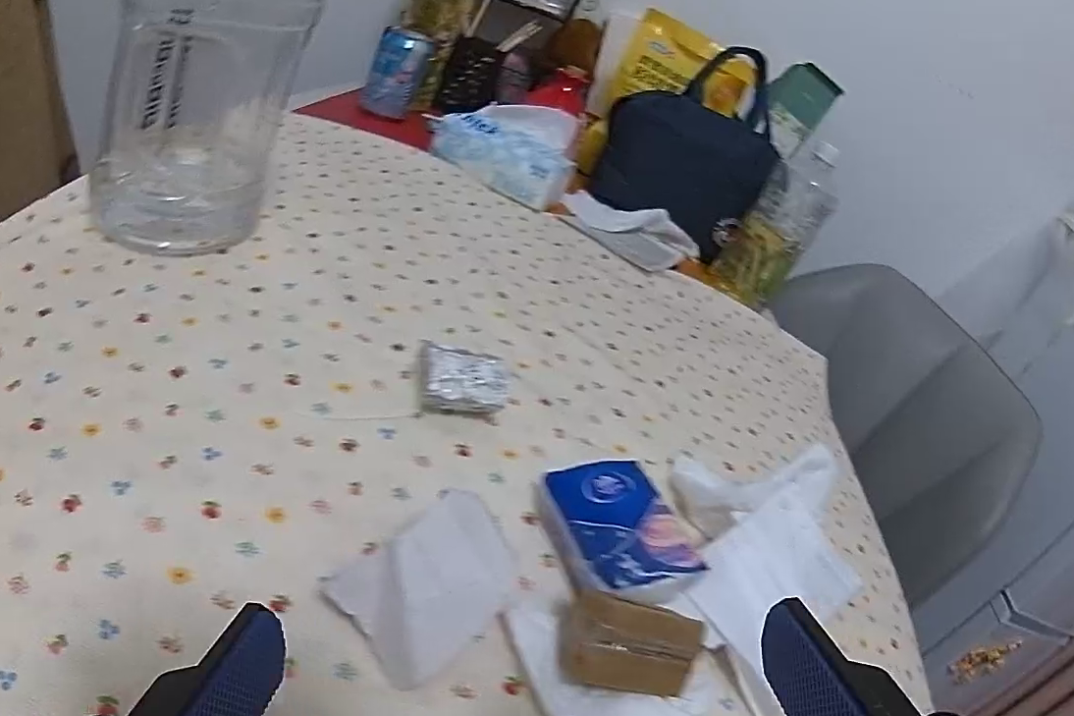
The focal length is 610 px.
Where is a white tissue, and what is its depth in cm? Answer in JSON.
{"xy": [441, 578], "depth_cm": 19.0}
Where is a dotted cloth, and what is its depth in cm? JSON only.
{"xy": [21, 494], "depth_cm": 16.6}
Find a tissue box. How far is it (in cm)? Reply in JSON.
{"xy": [620, 543], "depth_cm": 25.1}
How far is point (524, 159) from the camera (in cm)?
56.0
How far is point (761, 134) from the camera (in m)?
0.672
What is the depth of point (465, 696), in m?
0.200
